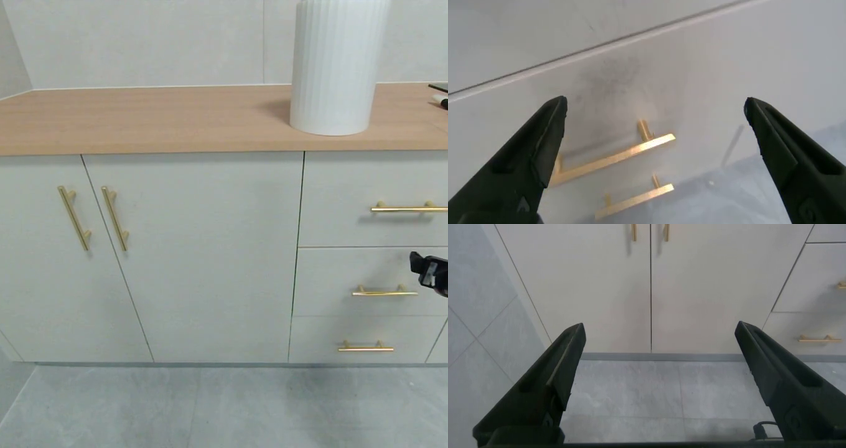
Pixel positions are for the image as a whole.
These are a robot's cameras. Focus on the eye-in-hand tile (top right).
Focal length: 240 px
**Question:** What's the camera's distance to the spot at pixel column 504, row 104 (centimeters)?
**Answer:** It's 20.6 cm away.

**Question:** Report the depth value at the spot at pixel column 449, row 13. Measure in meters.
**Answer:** Roughly 0.137 m.

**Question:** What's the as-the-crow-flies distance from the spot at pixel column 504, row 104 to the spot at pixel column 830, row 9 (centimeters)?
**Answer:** Roughly 36.6 cm in a straight line.

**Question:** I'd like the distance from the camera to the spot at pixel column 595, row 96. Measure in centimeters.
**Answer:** Around 24.4 cm.

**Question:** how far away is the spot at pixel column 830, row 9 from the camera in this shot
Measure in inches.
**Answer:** Depth: 10.9 in.

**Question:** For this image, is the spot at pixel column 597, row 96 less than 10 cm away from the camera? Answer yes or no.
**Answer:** no

